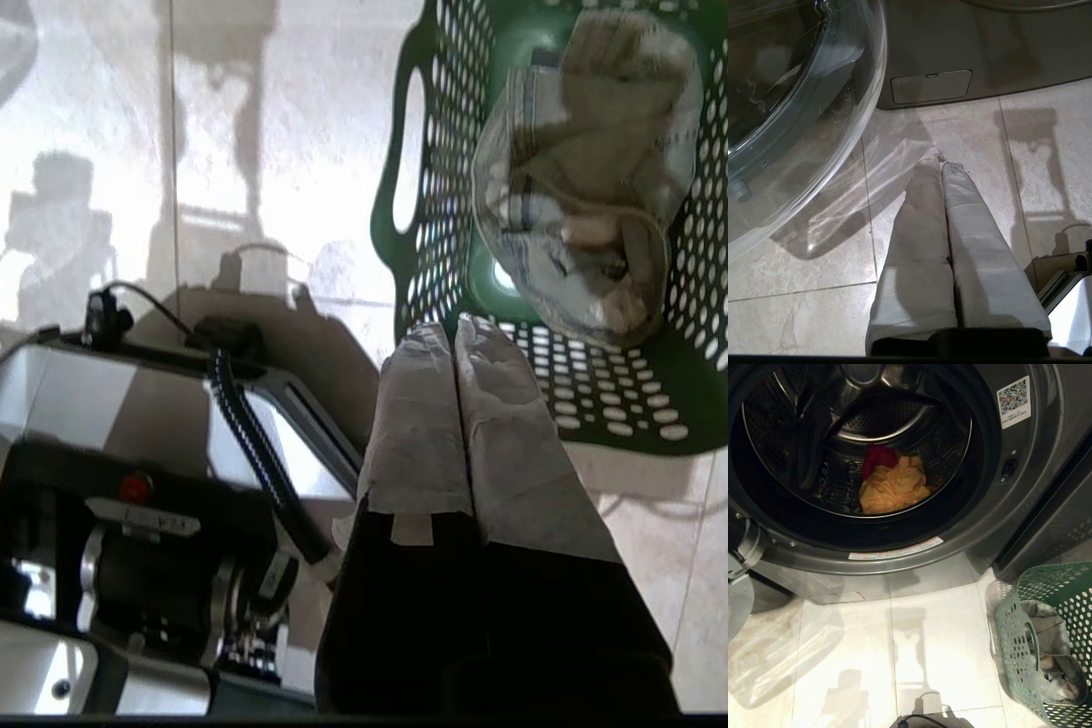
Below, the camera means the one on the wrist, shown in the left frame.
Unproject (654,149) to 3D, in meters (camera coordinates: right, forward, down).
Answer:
(0.281, 0.610, -0.207)

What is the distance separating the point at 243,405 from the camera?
568 millimetres

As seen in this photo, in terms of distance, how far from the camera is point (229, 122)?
0.753 metres

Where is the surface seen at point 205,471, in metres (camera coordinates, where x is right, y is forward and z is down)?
(-0.143, 0.599, 0.096)

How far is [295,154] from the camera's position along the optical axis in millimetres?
747

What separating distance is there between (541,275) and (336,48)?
13.15 inches

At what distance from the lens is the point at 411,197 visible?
0.447 metres

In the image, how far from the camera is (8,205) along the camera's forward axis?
2.745 feet

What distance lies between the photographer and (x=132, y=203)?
0.803 m

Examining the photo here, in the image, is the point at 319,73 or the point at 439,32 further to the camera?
the point at 319,73

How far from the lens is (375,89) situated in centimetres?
71.1

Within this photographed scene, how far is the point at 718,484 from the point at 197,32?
793mm

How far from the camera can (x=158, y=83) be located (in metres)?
0.758

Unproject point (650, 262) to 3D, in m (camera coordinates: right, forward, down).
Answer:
(0.290, 0.640, -0.103)

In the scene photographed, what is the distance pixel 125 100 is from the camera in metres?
0.772

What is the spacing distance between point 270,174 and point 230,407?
1.064 ft

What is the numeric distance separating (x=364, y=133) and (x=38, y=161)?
1.341ft

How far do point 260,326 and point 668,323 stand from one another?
1.533 ft

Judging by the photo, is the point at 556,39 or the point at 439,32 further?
the point at 556,39

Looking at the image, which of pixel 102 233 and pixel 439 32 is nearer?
pixel 439 32

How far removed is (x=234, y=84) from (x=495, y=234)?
34.1 centimetres
